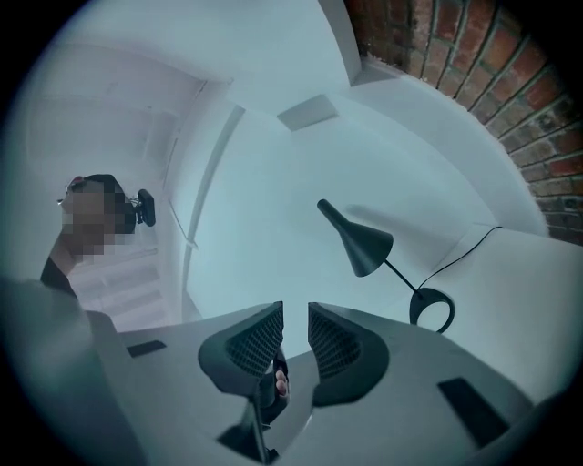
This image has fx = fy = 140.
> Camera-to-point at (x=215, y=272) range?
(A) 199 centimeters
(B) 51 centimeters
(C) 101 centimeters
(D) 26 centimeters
C
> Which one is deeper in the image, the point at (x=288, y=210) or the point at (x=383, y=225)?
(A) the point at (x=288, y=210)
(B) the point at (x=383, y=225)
A
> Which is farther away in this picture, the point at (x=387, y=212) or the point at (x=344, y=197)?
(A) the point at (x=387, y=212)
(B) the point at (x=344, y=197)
B
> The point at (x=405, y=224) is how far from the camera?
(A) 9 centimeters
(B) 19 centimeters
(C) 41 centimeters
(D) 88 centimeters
C
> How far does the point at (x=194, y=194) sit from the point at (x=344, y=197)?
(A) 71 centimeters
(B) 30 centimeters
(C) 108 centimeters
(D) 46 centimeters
C
